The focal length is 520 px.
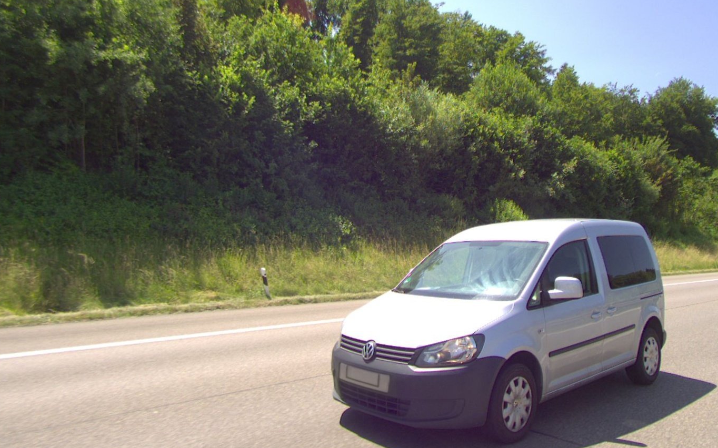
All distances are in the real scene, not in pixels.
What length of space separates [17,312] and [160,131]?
9.88 meters

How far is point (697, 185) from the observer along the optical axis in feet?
191

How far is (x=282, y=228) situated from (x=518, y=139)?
1994cm

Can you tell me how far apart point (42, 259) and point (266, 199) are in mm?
8901

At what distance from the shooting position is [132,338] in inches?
340

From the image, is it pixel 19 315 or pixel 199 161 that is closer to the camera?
pixel 19 315

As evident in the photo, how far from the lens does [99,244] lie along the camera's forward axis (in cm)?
1580

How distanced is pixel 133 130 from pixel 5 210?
19.0 feet

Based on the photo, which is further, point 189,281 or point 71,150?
point 71,150

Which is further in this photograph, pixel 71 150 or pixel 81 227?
pixel 71 150

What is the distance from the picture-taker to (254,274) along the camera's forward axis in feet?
57.5

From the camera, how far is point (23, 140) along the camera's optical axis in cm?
1758

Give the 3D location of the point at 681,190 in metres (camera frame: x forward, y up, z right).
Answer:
(50.78, 3.16, 31.51)

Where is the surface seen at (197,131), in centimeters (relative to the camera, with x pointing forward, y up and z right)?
(2132, 358, -652)

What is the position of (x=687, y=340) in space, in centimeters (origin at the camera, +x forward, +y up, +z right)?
(835, -183, 533)

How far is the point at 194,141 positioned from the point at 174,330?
1314 centimetres

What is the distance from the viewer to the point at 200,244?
58.7 feet

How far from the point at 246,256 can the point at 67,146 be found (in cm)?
899

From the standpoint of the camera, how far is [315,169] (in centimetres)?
2525

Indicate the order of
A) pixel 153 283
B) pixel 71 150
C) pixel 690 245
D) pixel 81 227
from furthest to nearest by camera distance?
pixel 690 245 > pixel 71 150 > pixel 81 227 > pixel 153 283

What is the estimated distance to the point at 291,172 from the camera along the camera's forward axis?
2380cm

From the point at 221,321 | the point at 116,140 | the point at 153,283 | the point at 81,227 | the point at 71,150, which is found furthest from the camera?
the point at 116,140

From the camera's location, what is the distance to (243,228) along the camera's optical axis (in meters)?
19.4
